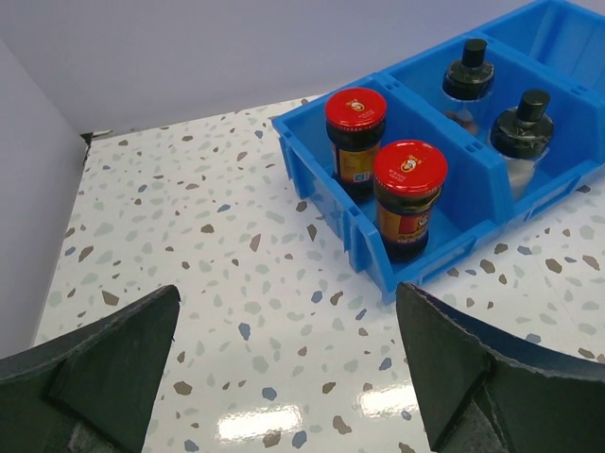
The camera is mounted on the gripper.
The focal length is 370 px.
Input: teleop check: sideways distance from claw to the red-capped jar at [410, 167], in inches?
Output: right by 4.0 inches
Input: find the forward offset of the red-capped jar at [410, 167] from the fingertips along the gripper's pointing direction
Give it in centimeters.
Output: 18.2 centimeters
